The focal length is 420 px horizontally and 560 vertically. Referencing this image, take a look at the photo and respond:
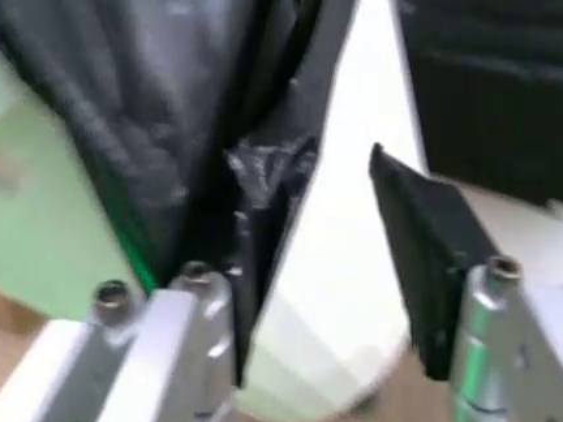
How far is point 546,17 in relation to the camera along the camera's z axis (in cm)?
34.4

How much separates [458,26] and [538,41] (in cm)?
6.5

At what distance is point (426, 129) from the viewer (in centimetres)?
42.7

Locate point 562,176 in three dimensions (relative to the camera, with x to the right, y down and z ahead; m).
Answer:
(0.259, -0.024, 0.393)

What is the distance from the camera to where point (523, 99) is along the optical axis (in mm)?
376

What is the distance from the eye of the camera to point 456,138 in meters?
0.416

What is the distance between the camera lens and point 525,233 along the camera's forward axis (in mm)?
465

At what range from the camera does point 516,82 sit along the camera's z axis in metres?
0.373

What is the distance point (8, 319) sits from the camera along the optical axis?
574 millimetres

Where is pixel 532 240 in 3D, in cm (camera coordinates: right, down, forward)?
(27.2, 2.3, 46.4)

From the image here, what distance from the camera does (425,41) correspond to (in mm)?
393

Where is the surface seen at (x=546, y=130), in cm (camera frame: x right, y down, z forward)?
(23.8, -5.4, 38.0)

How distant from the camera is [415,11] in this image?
0.387 metres

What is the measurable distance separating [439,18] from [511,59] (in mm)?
66
